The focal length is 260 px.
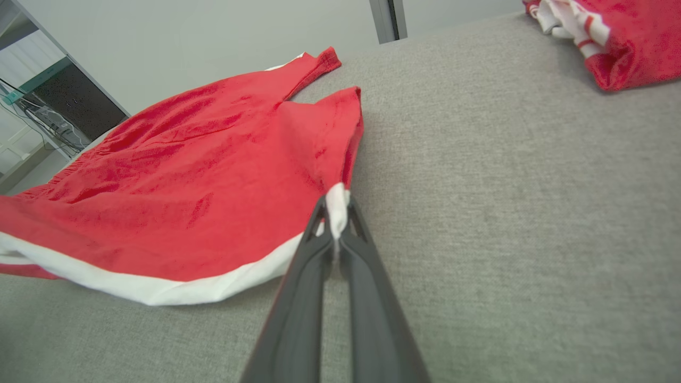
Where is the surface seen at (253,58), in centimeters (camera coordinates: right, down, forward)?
(-22.7, -34.2, 68.2)

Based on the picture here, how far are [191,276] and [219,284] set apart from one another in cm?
1.8

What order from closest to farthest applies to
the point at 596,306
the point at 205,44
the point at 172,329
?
1. the point at 596,306
2. the point at 172,329
3. the point at 205,44

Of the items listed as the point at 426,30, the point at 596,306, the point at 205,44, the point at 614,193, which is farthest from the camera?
the point at 205,44

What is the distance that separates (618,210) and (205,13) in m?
0.804

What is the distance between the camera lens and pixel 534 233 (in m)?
0.110

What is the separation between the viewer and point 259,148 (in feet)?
0.721

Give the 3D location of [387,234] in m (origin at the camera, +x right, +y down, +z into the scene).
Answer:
(0.024, 0.024, 0.132)

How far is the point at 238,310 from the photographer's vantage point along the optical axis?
13.5cm

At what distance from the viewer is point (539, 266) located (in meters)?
0.102

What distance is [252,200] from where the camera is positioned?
178 mm

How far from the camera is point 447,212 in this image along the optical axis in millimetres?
129

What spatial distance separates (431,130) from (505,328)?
11.8cm

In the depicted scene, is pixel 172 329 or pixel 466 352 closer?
pixel 466 352

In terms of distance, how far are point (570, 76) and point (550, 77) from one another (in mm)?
11

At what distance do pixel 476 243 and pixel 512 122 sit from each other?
8.6 centimetres

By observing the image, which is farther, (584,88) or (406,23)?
(406,23)

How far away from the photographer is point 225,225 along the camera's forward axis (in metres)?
0.169

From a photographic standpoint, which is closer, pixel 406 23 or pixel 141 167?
pixel 141 167

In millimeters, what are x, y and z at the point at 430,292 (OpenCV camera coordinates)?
(39, 44, 110)

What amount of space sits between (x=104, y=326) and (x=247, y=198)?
0.403 feet

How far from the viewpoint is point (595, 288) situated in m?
0.092

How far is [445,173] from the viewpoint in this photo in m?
0.144
